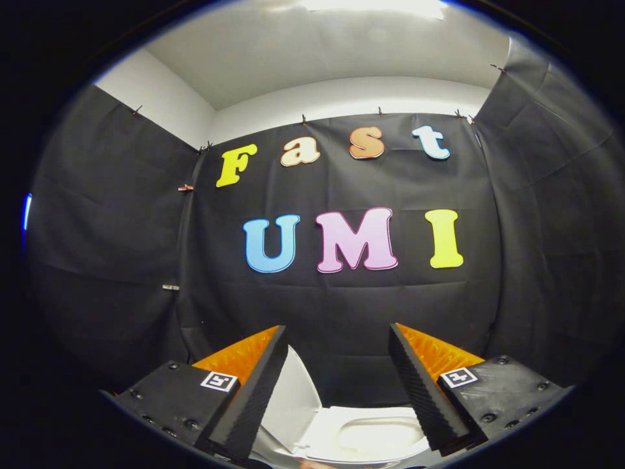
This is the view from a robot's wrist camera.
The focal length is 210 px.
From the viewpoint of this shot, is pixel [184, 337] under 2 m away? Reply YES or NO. YES.
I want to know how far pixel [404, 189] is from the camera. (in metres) ~1.016 m.
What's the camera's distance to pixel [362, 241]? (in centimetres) ~96.7 cm.
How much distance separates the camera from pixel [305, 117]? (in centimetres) ~140.5 cm.
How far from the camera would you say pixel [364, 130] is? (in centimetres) ~121.3 cm.
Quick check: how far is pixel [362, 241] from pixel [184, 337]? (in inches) ~51.1 in.
